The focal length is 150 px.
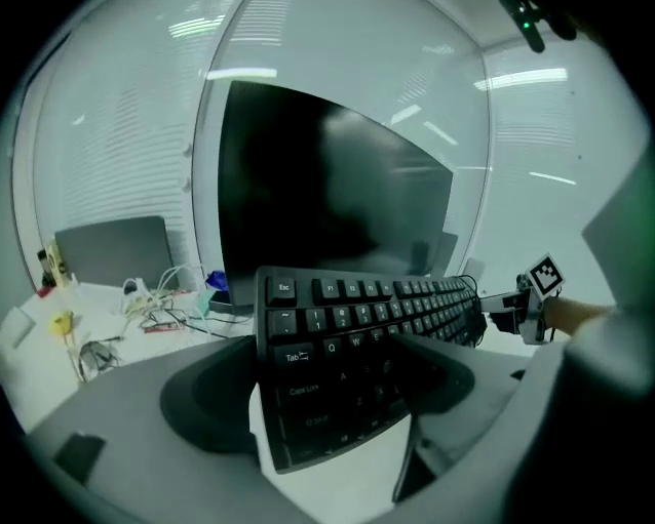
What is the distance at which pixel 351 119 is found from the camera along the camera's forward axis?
192mm

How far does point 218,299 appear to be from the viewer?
315mm

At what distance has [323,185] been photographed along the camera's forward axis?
0.723ft

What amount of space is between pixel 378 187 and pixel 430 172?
0.638ft

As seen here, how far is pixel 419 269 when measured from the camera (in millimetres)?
452

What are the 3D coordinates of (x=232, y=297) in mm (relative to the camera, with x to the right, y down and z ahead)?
(-153, 58, 224)

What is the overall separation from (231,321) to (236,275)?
0.191 meters

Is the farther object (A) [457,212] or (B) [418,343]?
(A) [457,212]

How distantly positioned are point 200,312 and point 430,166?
0.665 m

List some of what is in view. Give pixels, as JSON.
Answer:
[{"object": "keyboard", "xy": [357, 337]}]

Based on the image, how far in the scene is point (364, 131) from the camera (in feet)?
0.687

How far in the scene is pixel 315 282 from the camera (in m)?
0.102

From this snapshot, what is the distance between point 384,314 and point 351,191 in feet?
0.689

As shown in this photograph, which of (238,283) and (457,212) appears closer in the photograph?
(238,283)

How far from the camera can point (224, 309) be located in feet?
1.031

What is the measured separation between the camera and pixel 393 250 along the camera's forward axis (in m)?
0.353

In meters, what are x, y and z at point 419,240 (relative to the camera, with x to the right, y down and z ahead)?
(0.256, -0.060, 0.393)

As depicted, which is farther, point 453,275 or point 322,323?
point 453,275
